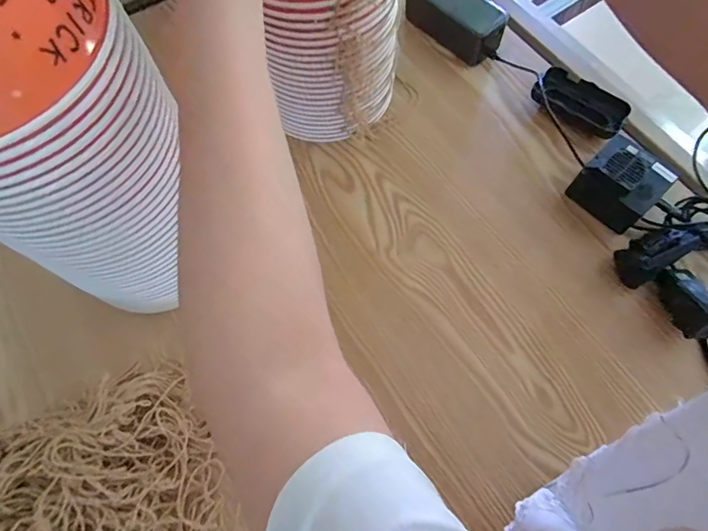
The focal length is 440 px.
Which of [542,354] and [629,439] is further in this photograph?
[542,354]

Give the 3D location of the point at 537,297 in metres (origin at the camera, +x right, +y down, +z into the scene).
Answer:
(0.190, 0.033, 0.451)

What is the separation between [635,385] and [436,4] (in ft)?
1.618

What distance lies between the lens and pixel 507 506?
1.249 feet

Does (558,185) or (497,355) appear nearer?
(497,355)

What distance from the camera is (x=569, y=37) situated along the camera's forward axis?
585 mm

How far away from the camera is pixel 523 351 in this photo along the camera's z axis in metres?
0.432

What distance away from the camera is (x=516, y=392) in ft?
1.373

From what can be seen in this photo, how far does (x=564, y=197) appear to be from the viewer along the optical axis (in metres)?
0.494

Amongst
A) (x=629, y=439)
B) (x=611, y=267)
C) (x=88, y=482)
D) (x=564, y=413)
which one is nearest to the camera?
(x=629, y=439)

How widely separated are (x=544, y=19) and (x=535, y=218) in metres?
0.314

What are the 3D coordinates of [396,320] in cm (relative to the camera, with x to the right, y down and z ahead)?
(4.4, 5.5, 44.7)

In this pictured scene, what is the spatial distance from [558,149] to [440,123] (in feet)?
0.467

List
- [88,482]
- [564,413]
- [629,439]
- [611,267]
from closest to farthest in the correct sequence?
[629,439], [88,482], [564,413], [611,267]

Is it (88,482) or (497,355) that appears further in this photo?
(497,355)

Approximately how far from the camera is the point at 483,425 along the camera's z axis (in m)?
0.411

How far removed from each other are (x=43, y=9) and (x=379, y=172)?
1.148ft

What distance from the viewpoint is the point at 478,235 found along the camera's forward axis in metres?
0.477

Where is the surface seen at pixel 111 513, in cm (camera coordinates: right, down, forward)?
(-19.2, 19.6, 35.6)

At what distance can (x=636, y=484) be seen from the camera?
0.298 meters

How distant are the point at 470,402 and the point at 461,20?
456 mm

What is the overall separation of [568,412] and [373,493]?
31.9cm

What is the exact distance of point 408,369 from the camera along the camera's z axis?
1.413 feet
